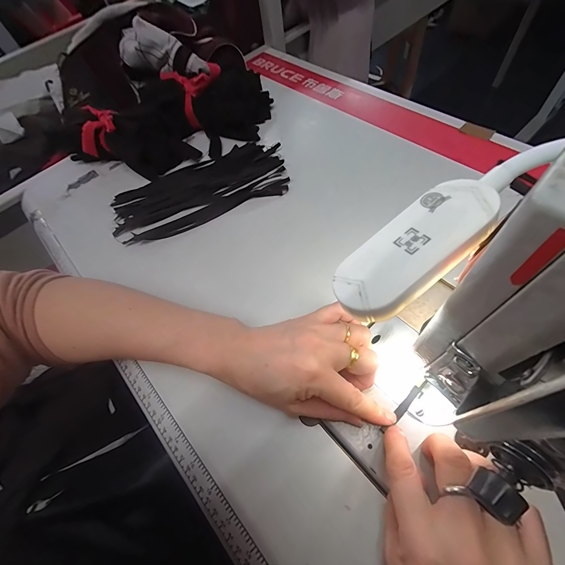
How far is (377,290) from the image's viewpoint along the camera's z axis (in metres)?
0.117

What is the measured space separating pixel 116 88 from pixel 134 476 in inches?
25.38

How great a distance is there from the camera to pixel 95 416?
0.543 metres

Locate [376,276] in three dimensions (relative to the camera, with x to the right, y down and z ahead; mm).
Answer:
(38, -3, 120)

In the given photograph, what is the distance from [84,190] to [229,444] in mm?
415

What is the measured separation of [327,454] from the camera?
9.18 inches

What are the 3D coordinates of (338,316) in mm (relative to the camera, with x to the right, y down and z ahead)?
(49, 30, 256)

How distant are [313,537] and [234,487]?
6.6cm

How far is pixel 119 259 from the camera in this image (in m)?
0.364

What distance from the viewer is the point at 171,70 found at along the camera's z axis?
1.474ft

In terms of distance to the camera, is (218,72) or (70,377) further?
(70,377)

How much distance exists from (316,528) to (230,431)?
0.306ft

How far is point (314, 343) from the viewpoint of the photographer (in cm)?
21.8

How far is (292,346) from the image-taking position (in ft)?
0.732

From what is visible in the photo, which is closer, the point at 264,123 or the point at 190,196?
the point at 190,196

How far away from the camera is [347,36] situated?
625 millimetres

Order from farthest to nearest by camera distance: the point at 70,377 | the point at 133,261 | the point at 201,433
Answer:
the point at 70,377, the point at 133,261, the point at 201,433

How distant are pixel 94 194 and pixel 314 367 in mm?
411

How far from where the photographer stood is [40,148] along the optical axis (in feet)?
2.039

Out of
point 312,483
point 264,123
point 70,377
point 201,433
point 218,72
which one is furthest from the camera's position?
point 70,377

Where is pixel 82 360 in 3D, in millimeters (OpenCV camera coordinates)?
(-167, 65, 246)

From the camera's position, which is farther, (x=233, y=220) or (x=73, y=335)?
(x=233, y=220)

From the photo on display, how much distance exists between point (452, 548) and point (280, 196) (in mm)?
351
